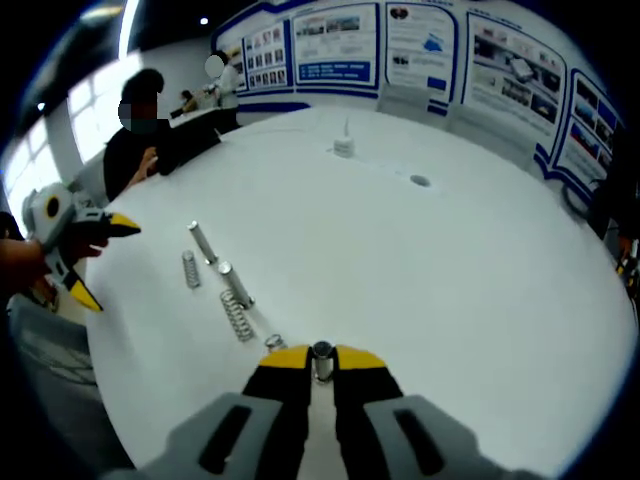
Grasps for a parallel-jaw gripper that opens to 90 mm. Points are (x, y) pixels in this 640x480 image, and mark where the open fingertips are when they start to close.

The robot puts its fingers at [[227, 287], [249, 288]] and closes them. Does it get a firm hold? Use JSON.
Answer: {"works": true}

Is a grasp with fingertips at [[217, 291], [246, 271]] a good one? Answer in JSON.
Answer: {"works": true}

